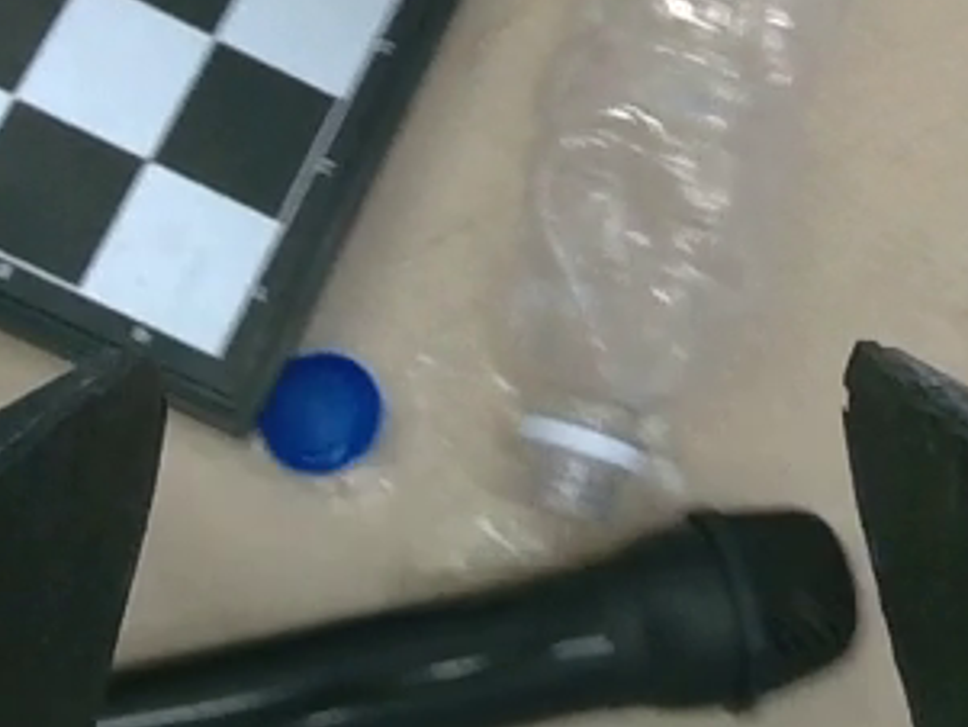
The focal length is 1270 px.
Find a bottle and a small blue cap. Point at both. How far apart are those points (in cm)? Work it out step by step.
Bottle: at (680, 78), depth ≈ 36.1 cm
Small blue cap: at (323, 416), depth ≈ 30.7 cm
Difference in the image plane ≈ 12.9 cm
Depth difference = 36.1 − 30.7 = 5.4 cm
Total distance = √(difference in the image plane² + depth difference²) = √(12.9² + 5.4²) = 14.0 cm
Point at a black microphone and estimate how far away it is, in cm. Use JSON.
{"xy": [728, 606], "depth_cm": 28.7}
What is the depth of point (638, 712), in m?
0.322
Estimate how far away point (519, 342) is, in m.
0.337
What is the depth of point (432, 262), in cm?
33.7
